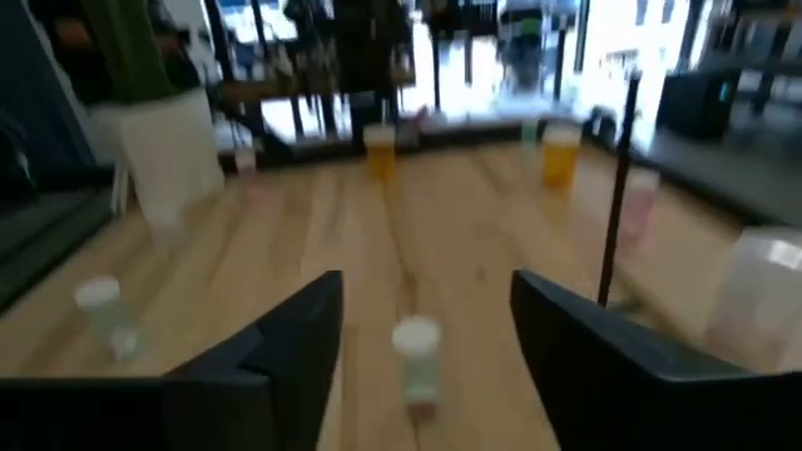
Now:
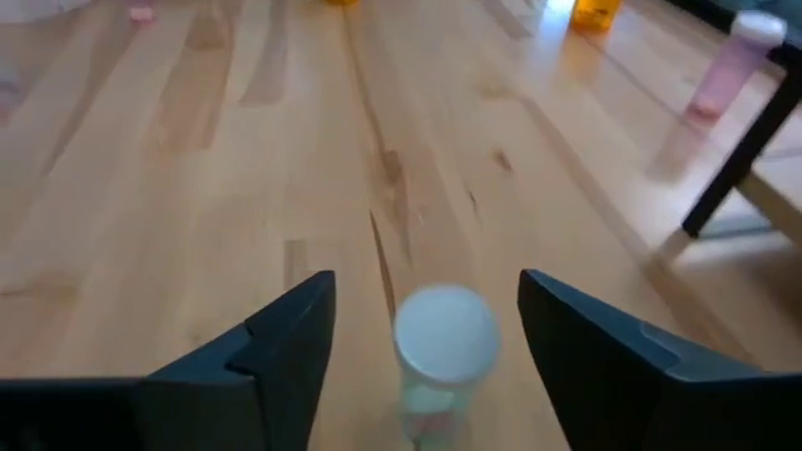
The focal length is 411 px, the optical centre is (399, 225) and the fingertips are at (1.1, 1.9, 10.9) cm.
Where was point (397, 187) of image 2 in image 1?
[413, 294]
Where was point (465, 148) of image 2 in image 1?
[458, 268]
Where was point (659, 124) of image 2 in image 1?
[598, 247]
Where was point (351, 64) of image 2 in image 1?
[387, 218]
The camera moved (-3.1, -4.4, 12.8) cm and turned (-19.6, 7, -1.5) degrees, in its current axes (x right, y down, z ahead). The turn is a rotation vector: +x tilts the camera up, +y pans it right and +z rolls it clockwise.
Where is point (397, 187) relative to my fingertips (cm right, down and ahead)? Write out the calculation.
Same point in image 1: (413, 294)
Lens distortion: small
With the camera's turn undone = (413, 294) rotated by (19.6, -7, 1.5) degrees = (362, 152)
Disparity in x = 362 − 397 = -35 px
Pixels from centre = 362 − 399 = -37 px
Depth = (focal length × move right − pixels from centre × move ahead) ÷ disparity = (411 × (-3.1) − (-37) × 12.8) ÷ (-35) = (-1274.1 − (-473.6)) ÷ (-35) = -800.5 ÷ (-35) = 22.9 cm
Right of the camera = (x − centre x) × depth ÷ focal length = (397 − 399) × 22.9 ÷ 411 = -0.1 cm
Down from the camera = (y − centre y) × depth ÷ focal length = (187 − 225) × 22.9 ÷ 411 = -2.1 cm
Offset = (right, down, depth) − fingertips = (-0.1, -2.1, 22.9) − (1.1, 1.9, 10.9) = (-1.2, -4.0, 12.0) cm
Between the fingers? no
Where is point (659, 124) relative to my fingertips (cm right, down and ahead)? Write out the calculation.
Same point in image 1: (598, 247)
Lens distortion: small
With the camera's turn undone = (598, 247) rotated by (19.6, -7, 1.5) degrees = (546, 110)
Disparity in x = 546 − 659 = -113 px
Pixels from centre = 546 − 399 = 147 px
Depth = (focal length × move right − pixels from centre × move ahead) ÷ disparity = (411 × (-3.1) − 147 × 12.8) ÷ (-113) = (-1274.1 − 1881.6) ÷ (-113) = -3155.7 ÷ (-113) = 27.9 cm
Right of the camera ≈ 17.9 cm
Down from the camera ≈ -7.0 cm
Offset = (right, down, depth) − fingertips = (17.9, -7.0, 27.9) − (1.1, 1.9, 10.9) = (16.8, -8.9, 17.0) cm
Between the fingers? no
